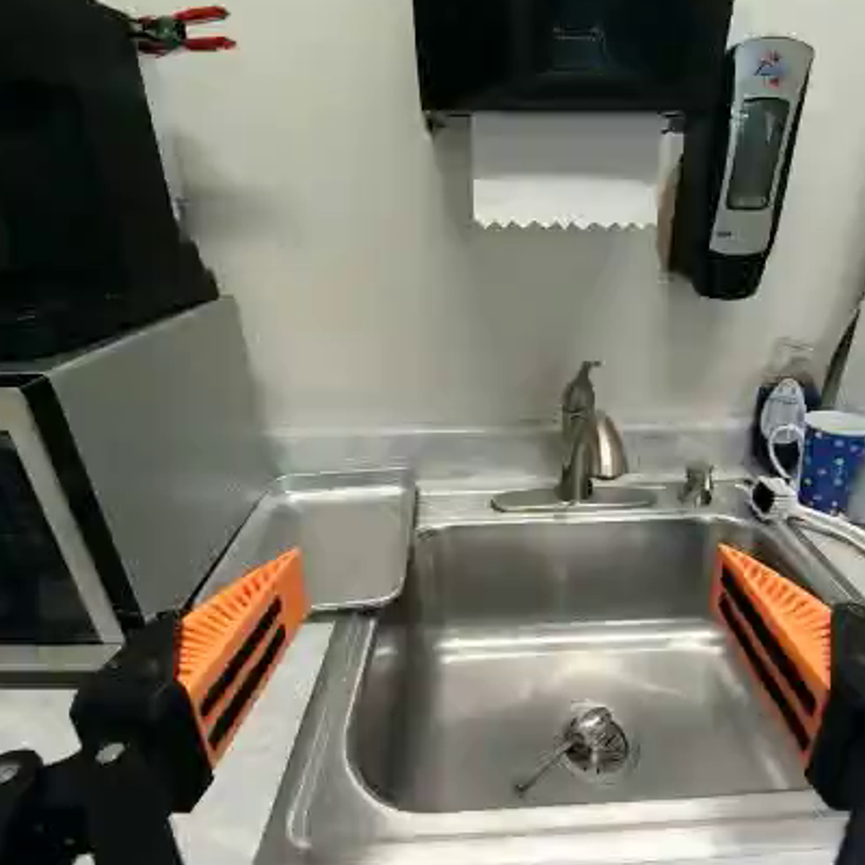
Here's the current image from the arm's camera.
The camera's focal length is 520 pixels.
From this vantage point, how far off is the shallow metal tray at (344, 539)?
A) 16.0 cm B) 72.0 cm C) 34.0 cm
B
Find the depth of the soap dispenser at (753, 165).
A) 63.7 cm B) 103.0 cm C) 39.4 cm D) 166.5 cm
A
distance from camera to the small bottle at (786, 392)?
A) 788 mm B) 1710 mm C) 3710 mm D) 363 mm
A
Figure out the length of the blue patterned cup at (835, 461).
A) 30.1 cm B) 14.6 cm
B
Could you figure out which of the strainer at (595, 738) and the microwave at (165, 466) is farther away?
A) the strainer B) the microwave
A
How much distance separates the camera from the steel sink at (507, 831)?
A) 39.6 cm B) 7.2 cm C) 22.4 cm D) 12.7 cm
A
